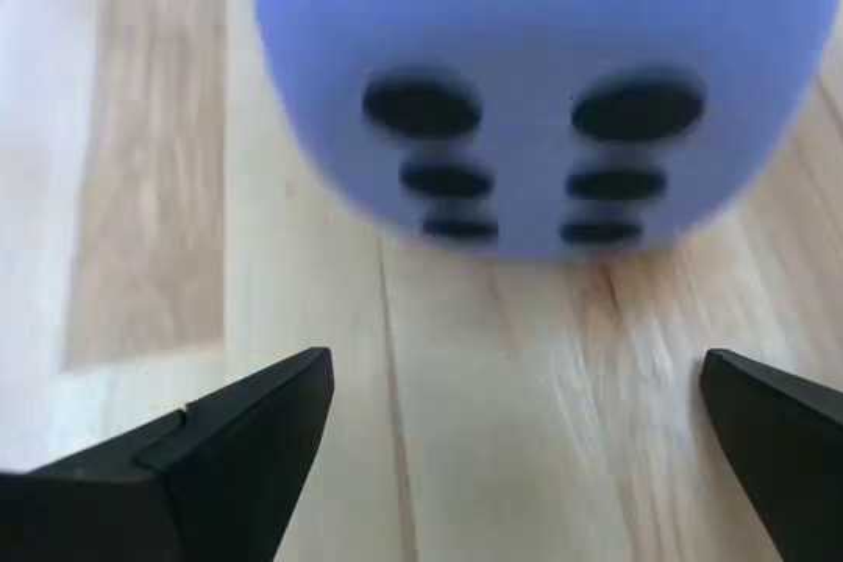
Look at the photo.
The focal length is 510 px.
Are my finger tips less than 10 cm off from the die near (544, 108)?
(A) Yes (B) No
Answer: (A) Yes
